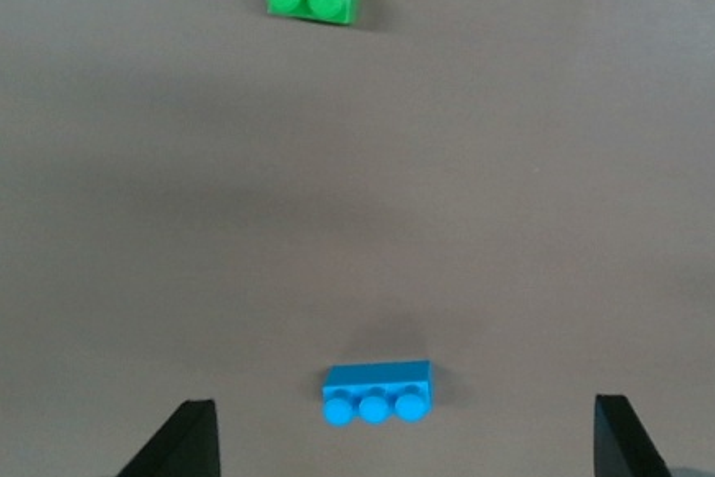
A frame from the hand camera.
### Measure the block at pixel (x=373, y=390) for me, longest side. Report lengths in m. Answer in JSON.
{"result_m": 0.097}

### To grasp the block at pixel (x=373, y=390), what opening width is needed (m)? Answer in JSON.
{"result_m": 0.053}

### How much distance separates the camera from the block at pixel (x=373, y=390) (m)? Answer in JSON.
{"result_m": 0.559}

